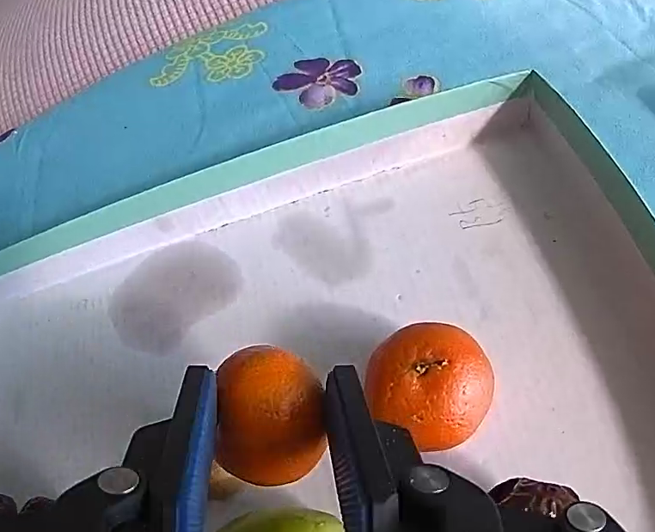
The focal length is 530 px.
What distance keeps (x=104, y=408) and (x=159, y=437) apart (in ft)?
0.38

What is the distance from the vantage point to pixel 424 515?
0.08m

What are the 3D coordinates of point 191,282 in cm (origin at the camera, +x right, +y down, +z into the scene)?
(-5.7, 0.7, 21.7)

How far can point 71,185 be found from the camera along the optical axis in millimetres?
274

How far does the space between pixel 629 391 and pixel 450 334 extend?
0.07m

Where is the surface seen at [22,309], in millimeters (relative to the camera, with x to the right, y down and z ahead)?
(-150, 23, 230)

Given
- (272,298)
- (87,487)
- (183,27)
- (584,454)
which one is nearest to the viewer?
(87,487)

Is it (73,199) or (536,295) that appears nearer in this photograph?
(536,295)

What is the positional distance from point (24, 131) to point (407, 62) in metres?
0.27

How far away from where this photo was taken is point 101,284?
0.744 ft

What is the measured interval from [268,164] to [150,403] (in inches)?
4.22

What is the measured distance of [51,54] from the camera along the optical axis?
15.26 inches

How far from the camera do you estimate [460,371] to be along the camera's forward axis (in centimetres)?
14.2

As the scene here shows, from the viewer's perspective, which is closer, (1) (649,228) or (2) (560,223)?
(1) (649,228)

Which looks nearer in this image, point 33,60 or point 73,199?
point 73,199

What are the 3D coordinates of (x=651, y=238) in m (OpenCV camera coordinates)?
(0.113, -0.008, 0.158)

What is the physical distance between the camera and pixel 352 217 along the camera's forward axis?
0.715ft

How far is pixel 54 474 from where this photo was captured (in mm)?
179

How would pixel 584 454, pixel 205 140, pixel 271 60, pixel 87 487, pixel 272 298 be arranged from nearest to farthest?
pixel 87 487, pixel 584 454, pixel 272 298, pixel 205 140, pixel 271 60

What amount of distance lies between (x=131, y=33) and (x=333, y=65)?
0.21m

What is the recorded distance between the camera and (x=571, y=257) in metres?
0.19

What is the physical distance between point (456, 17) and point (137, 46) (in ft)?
0.83

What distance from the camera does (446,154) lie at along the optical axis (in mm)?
224
